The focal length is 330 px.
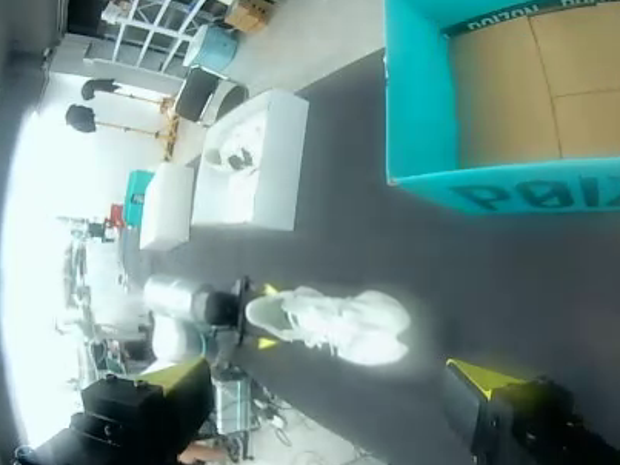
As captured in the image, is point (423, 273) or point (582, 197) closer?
point (582, 197)

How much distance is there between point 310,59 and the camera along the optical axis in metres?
2.137

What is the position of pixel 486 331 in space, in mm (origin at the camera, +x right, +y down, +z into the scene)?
(212, 119, 336)

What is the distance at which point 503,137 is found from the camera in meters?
0.338

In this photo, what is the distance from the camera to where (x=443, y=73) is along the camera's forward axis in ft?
1.249

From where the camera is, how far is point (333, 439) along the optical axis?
1.519 metres

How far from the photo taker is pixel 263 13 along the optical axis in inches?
108.78

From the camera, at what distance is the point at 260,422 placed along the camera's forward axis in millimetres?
2081

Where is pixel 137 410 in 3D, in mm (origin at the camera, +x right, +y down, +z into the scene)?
(-50, 50, 73)

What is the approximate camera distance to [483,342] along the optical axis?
1.104 feet

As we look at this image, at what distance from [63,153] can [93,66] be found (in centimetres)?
134.3

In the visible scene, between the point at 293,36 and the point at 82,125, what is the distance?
10.099 feet

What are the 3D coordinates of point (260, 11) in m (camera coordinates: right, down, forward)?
(-0.537, -2.250, 2.737)

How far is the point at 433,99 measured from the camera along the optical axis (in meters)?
0.353

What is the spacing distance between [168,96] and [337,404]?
4966mm

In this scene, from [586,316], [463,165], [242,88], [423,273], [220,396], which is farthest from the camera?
[220,396]

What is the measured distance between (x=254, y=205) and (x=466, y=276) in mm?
403

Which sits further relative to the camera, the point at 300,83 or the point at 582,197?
the point at 300,83

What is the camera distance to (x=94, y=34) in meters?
3.445

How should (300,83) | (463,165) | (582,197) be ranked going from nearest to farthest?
(582,197) < (463,165) < (300,83)

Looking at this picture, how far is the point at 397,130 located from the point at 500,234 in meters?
0.178

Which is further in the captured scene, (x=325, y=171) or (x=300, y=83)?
(x=300, y=83)

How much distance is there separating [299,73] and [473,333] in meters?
2.310
